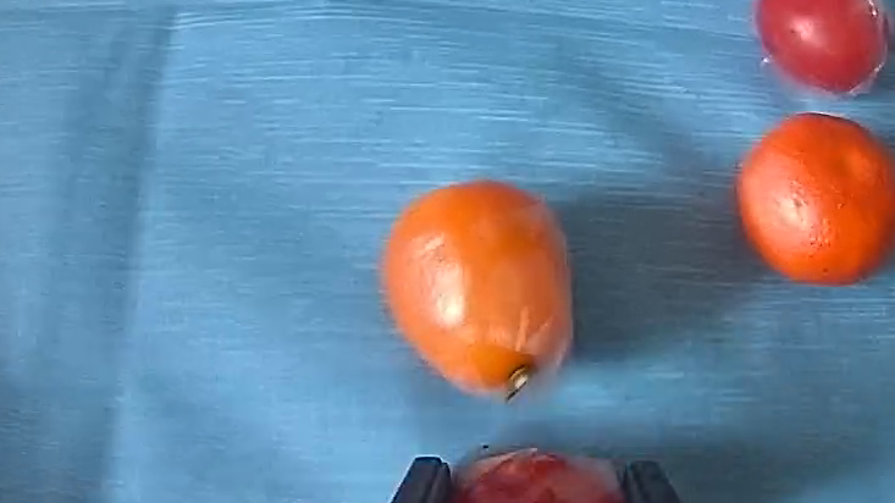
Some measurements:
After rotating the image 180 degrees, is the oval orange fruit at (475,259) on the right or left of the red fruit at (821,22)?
right

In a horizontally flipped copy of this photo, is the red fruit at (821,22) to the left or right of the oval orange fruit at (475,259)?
left

